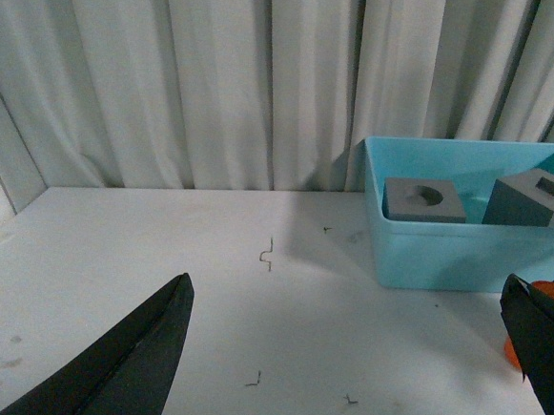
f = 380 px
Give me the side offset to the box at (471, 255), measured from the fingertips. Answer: right by 7.0 inches
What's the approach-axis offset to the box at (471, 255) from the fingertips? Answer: 10.1 inches
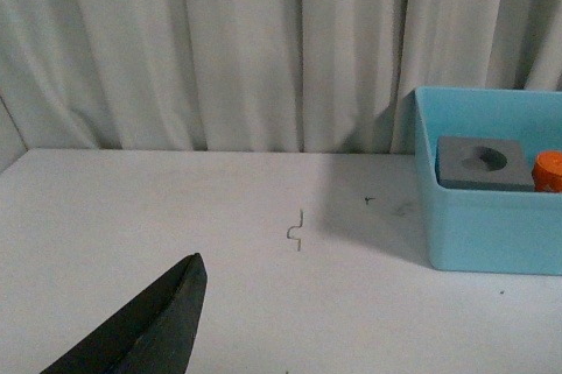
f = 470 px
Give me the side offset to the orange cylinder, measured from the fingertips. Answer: right by 8.3 inches
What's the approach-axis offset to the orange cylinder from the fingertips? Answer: 13.0 inches
